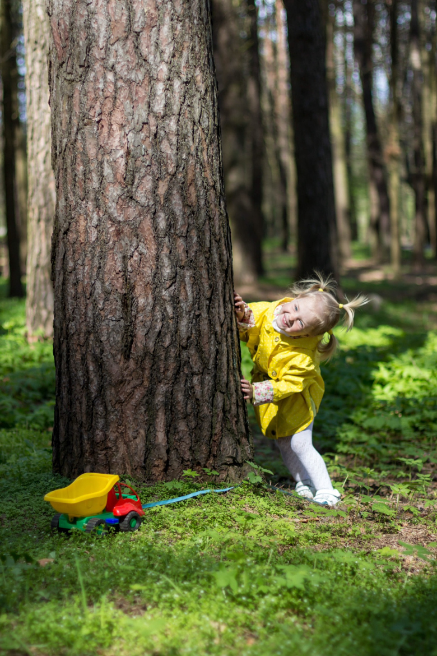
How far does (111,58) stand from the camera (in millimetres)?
2770

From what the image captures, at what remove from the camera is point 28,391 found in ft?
18.0

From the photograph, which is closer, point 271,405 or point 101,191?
point 101,191

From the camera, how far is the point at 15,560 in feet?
7.53

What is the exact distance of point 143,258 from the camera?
2.86 meters

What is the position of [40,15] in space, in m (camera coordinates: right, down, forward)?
(-2.16, -3.79, 6.61)

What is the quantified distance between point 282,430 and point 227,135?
384 inches

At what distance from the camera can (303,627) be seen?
1.95 meters

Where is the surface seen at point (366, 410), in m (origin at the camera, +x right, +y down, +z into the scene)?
(1.42, 0.79, 5.21)

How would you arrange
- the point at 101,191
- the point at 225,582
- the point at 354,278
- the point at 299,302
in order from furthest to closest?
the point at 354,278 > the point at 299,302 > the point at 101,191 > the point at 225,582

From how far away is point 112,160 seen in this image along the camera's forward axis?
2.81 meters

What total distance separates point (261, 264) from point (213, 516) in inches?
488

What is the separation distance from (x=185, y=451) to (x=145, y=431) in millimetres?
260

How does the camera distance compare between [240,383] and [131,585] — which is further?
[240,383]

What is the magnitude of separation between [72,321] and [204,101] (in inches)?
55.2

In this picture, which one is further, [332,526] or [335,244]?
[335,244]

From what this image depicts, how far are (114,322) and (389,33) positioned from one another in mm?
17153

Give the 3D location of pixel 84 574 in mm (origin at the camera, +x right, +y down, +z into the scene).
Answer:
(-539, 995, 2191)

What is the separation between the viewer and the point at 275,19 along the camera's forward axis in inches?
814

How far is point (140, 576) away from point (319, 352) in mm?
1957

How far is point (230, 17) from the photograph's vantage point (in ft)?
39.0

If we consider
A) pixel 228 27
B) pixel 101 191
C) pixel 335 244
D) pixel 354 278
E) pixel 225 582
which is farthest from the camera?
pixel 354 278

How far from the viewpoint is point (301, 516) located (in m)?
3.02
